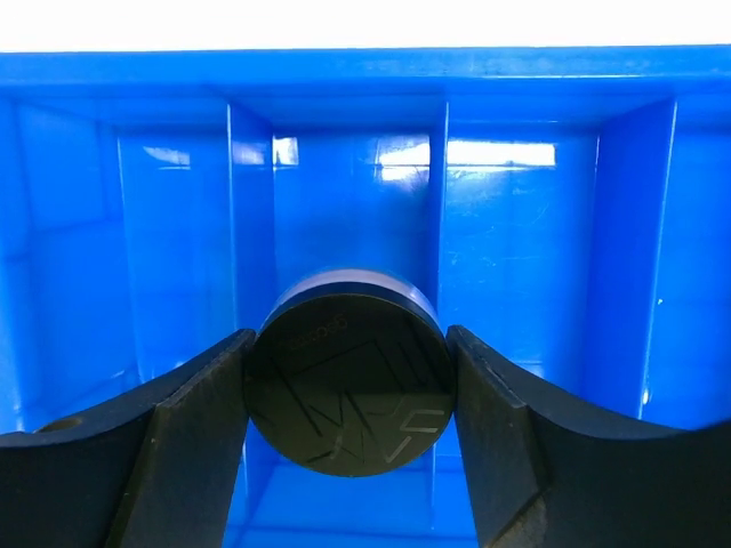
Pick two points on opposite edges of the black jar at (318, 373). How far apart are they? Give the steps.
True size ≈ 5.7 cm
Endpoints: (244, 373), (454, 373)
Size in the image = 454 - 244 = 210 px
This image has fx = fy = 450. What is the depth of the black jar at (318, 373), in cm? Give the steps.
Depth = focal length × true size / size in the image = 450 × 5.7 / 210 = 12.2 cm
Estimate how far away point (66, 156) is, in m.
0.197
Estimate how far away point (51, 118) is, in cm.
18.6
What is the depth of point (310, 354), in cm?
12.1
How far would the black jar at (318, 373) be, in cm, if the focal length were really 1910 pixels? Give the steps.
Depth = focal length × true size / size in the image = 1910 × 5.7 / 210 = 51.8 cm
